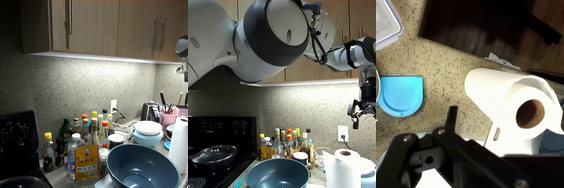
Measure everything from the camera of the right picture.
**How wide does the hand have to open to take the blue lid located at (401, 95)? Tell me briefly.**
The blue lid located at (401, 95): about 10.4 centimeters.

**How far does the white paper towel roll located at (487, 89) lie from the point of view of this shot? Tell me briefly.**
It's roughly 31.8 centimeters from the lens.

